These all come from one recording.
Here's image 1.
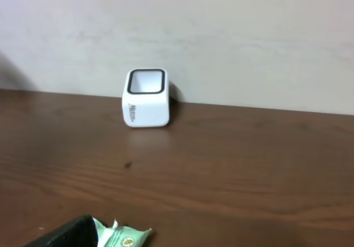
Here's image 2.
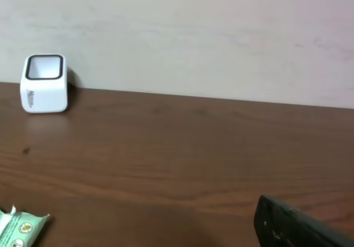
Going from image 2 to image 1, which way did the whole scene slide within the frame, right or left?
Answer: Right
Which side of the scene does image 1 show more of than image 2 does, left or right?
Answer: Left
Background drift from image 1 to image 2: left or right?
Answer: Left
